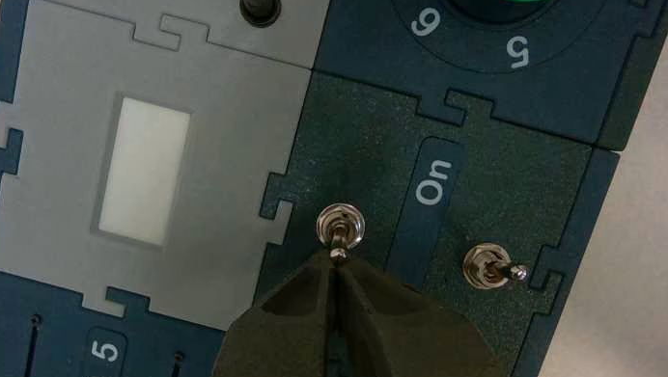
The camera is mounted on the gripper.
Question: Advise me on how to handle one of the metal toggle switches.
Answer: Push the lever gently near its tip along its direction of travel, without forcing it sideways.

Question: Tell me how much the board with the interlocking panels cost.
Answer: Can't tell from the photo.

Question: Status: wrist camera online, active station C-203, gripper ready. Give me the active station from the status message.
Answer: The active station is C-203.

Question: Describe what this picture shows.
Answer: A dark gripper reaches toward a control board made of interlocking grey and dark blue-green panels with metal toggle switches, a blank pale window and printed markings.

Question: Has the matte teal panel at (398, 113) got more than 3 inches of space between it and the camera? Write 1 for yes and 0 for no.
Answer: 1

